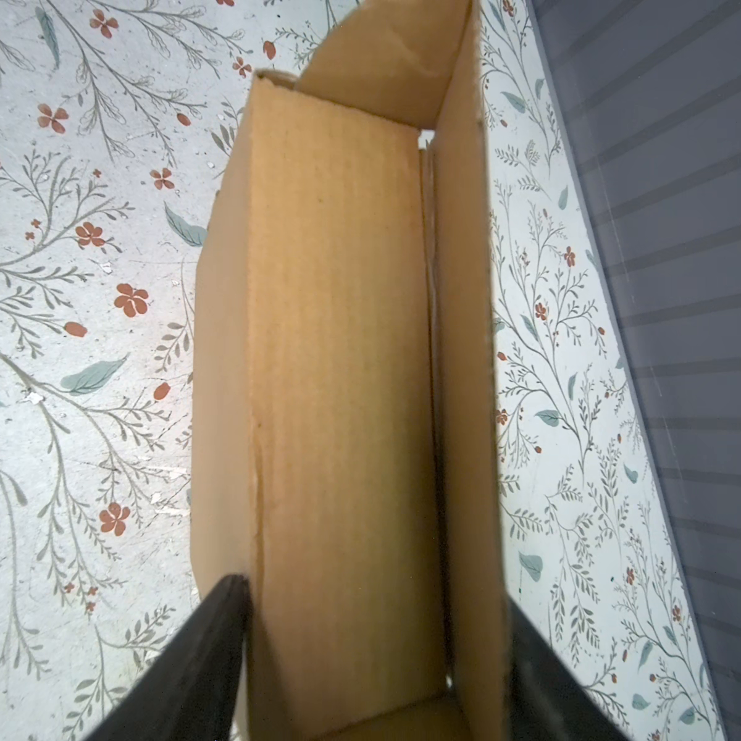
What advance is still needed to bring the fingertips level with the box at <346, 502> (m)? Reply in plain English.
Along the tool axis, the box at <346, 502> sits beyond the tool tip by 0.011 metres.
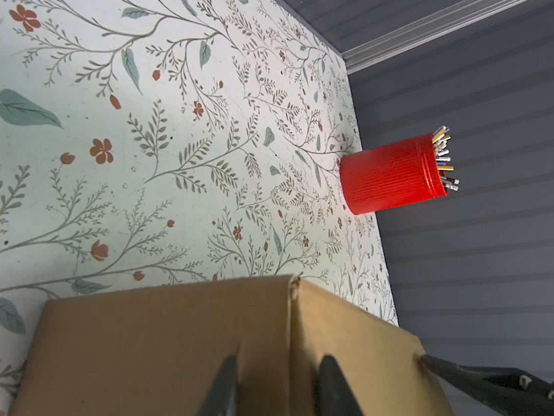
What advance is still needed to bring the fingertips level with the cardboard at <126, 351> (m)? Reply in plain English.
Along the tool axis, the cardboard at <126, 351> sits beyond the tool tip by 0.028 metres.
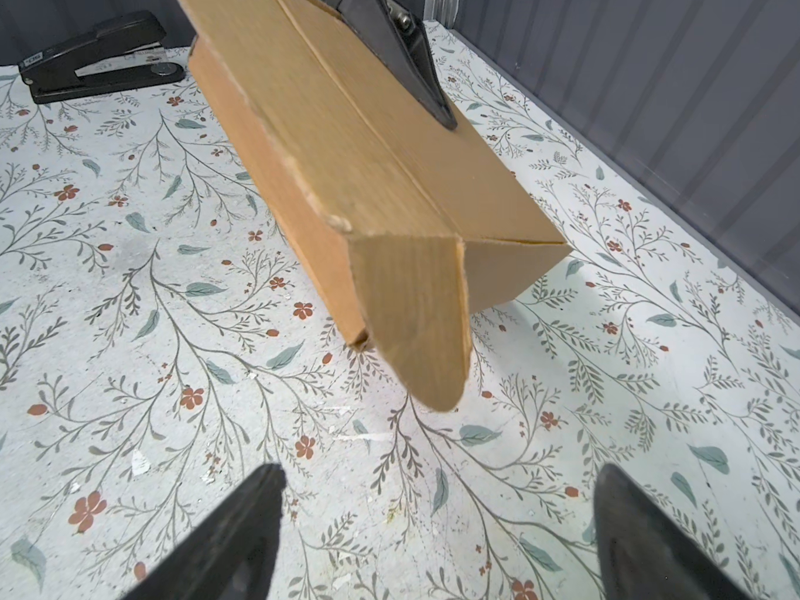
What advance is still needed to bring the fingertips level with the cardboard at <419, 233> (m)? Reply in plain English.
Along the tool axis, the cardboard at <419, 233> sits beyond the tool tip by 0.029 metres.
